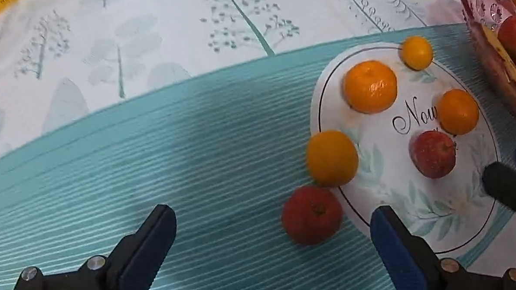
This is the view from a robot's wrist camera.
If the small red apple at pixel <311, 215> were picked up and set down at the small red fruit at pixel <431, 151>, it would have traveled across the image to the right.
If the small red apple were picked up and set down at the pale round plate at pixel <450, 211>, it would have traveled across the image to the right.
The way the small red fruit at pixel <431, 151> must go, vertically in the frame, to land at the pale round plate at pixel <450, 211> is down.
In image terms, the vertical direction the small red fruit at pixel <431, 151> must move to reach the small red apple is down.
